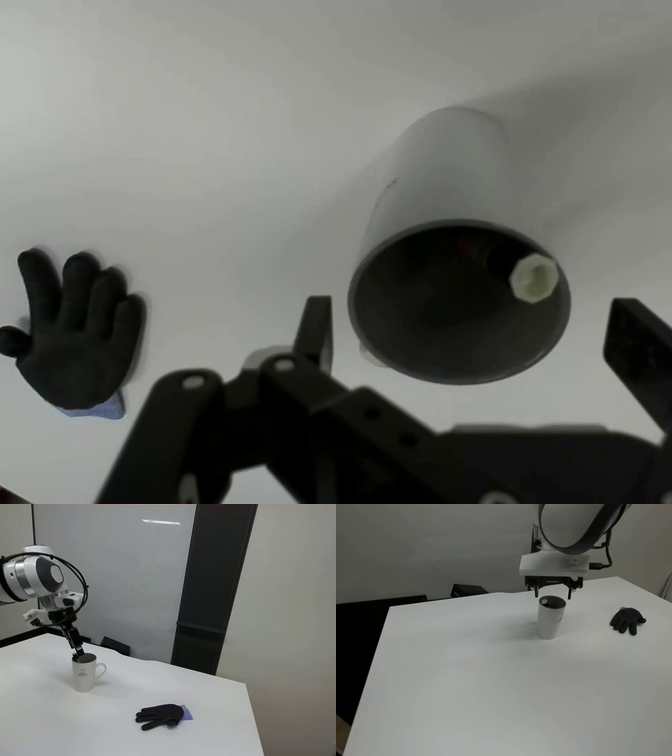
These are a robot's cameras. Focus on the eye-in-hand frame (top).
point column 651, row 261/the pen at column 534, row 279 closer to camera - The pen at column 534, row 279
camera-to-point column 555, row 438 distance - 3.6 inches
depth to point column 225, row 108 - 11.9 inches
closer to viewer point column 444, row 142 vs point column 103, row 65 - Point column 444, row 142
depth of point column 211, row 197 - 13.4 inches
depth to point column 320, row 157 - 12.2 inches
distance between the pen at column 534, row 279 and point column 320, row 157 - 6.9 inches
